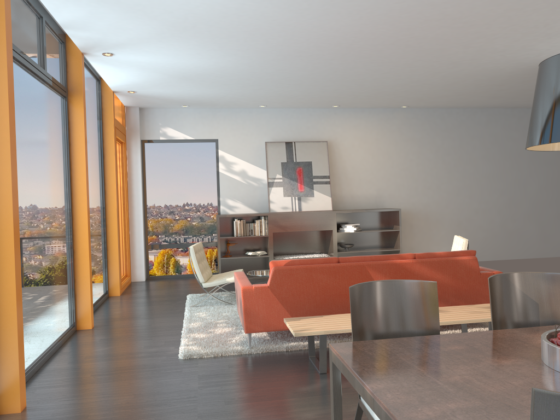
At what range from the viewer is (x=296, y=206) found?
9003mm

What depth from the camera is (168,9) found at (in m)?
4.33

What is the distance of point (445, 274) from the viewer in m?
4.68

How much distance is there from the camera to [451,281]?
4.71m

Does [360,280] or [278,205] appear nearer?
[360,280]

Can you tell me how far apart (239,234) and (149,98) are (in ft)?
9.04

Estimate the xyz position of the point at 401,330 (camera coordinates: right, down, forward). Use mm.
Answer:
(642, 661, 2569)

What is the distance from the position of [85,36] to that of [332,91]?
4.09 m

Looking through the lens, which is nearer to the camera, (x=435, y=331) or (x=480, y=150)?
(x=435, y=331)

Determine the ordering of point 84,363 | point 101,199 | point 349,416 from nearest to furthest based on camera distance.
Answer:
point 349,416
point 84,363
point 101,199

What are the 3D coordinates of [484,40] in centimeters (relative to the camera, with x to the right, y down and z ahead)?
(232, -188, 550)

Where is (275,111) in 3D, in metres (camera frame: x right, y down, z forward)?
(-0.09, -1.80, 9.28)

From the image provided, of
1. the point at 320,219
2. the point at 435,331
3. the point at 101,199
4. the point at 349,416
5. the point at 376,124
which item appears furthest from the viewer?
the point at 376,124

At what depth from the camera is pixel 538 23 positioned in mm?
4999

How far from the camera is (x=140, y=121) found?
350 inches

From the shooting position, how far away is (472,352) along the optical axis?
2.16 m

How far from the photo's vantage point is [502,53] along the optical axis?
6047 millimetres

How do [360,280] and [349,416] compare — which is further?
[360,280]

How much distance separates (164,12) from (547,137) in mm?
3618

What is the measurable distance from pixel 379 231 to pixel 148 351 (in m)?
5.37

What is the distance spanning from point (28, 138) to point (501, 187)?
8950mm

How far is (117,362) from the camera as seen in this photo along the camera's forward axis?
4.33 metres

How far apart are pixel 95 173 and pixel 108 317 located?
2123 mm
